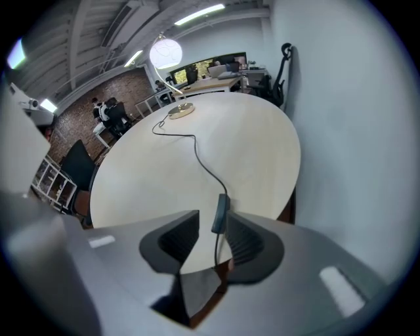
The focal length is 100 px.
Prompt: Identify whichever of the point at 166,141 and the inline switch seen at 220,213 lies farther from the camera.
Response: the point at 166,141

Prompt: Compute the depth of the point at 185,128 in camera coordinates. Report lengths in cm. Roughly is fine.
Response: roughly 37 cm

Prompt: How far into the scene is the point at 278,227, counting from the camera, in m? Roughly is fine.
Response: roughly 0.06 m

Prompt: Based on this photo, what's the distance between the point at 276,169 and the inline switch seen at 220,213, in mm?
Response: roughly 141 mm

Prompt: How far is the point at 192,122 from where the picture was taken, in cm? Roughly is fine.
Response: roughly 39 cm

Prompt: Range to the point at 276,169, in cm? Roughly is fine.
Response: roughly 18 cm

